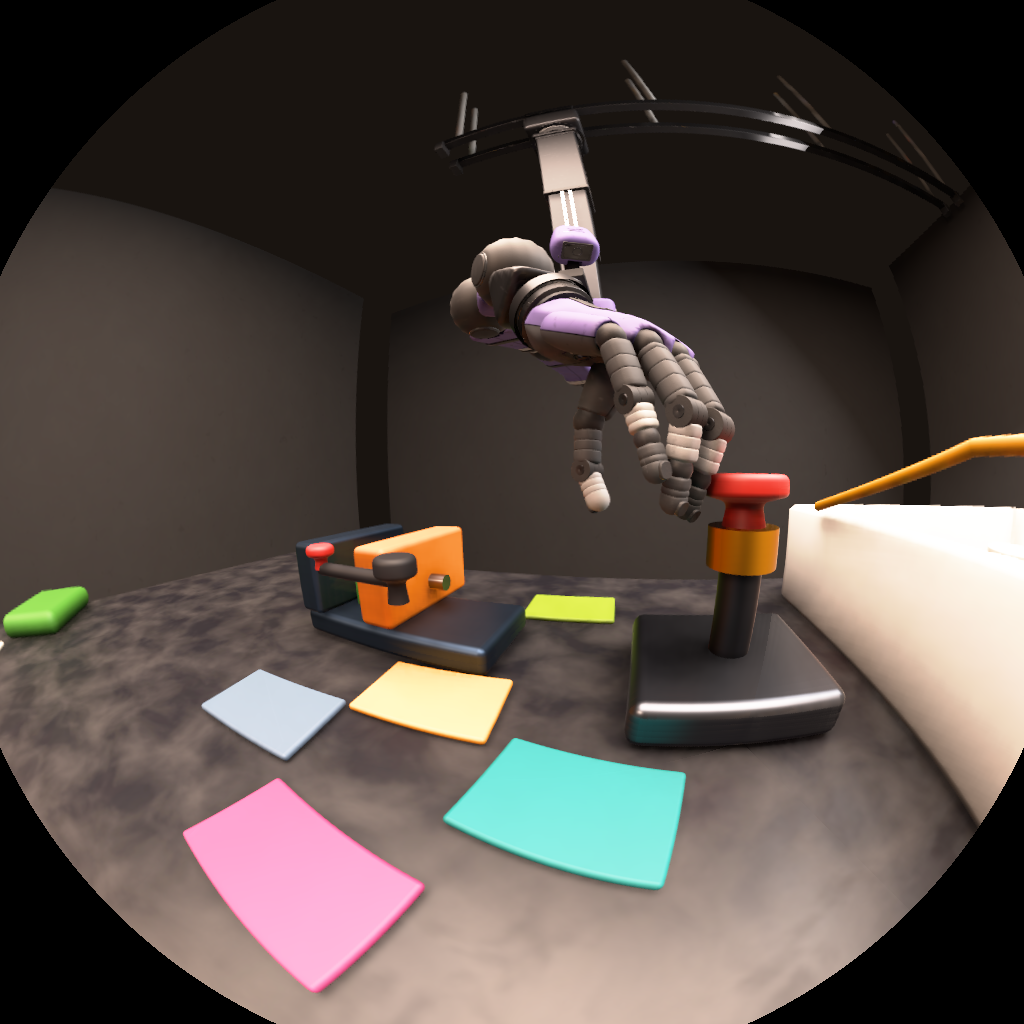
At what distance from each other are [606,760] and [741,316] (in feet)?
8.492

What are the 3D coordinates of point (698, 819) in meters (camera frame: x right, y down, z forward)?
(0.072, 0.119, 0.078)

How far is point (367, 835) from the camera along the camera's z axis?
0.078 metres

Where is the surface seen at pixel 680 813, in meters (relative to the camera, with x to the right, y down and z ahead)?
(0.066, 0.118, 0.084)

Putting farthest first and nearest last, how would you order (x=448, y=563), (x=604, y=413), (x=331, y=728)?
(x=448, y=563), (x=604, y=413), (x=331, y=728)

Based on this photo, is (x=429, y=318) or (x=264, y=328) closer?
(x=264, y=328)

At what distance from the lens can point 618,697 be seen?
0.174m

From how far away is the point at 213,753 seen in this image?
93 millimetres

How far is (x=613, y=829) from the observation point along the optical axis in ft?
0.264

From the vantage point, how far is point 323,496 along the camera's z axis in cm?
206.7

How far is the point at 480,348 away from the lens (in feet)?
7.637

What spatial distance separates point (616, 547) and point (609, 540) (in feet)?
0.217

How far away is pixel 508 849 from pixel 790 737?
0.454ft

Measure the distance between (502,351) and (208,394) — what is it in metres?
1.942

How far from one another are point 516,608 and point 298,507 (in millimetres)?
2096

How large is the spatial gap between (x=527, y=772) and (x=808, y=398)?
8.518 ft

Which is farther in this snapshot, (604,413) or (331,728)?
(604,413)

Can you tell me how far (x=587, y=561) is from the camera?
7.296 ft

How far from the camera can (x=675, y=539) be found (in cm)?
200.7

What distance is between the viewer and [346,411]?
7.311ft

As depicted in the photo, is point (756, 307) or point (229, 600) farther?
point (756, 307)

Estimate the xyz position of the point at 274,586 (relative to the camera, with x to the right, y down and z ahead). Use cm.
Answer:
(-32.7, 10.2, 38.1)

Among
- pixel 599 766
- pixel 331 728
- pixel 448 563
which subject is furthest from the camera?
pixel 448 563
